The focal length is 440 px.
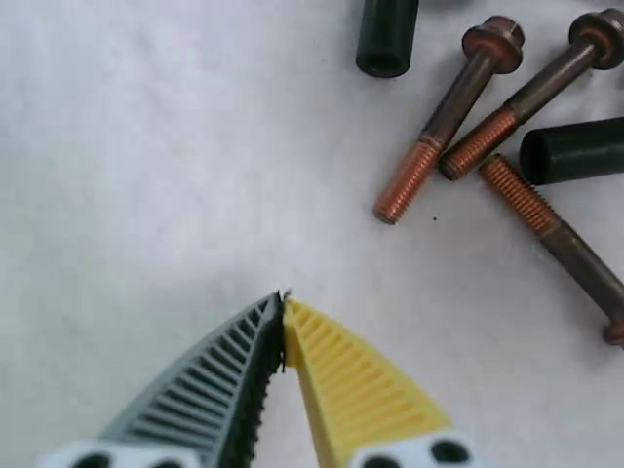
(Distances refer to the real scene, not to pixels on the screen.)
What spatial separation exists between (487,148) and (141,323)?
135 mm

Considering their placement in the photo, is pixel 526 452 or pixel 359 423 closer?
pixel 359 423

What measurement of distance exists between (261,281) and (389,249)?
0.153ft

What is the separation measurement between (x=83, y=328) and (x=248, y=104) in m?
0.101

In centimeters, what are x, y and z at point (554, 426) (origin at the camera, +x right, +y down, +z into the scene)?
(7.9, 6.2, 14.5)

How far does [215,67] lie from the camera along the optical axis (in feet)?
0.556

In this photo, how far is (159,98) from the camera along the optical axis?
169 mm

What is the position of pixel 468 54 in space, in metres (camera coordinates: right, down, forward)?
(0.057, -0.067, 0.163)

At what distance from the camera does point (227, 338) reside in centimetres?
10.8

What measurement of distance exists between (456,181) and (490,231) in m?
0.021

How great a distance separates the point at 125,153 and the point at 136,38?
0.155ft

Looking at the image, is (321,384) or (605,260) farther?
(605,260)

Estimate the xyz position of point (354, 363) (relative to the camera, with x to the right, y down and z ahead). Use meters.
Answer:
(0.009, 0.029, 0.101)

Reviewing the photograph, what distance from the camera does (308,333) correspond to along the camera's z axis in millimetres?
113

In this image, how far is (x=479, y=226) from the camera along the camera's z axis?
6.17 inches

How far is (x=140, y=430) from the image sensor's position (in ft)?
0.260

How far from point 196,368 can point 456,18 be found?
15.6cm

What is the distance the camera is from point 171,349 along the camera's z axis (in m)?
0.154

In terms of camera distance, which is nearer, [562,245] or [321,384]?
[321,384]

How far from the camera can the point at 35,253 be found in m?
0.162

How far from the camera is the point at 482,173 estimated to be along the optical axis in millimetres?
157
